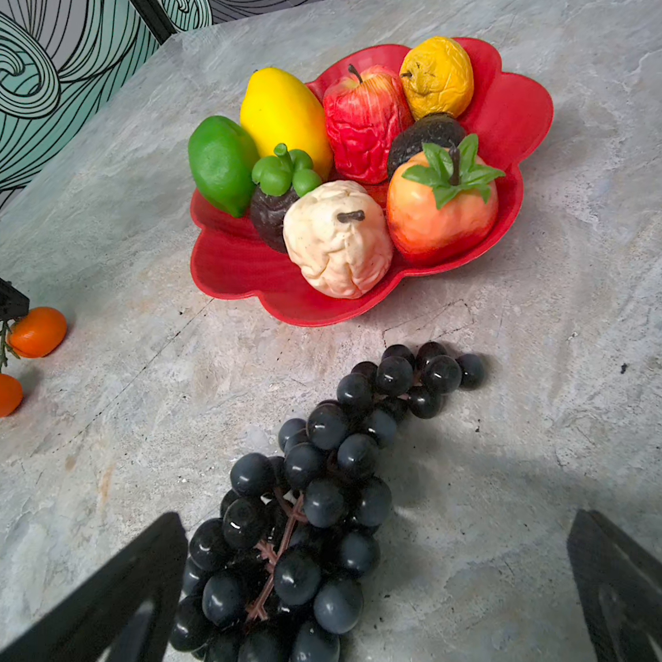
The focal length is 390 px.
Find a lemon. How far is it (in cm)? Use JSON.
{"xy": [436, 72], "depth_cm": 26.2}
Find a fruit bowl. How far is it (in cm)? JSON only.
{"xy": [240, 269], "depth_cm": 27.3}
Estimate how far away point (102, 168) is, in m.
0.511
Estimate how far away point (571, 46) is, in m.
0.332
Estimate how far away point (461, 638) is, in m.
0.158
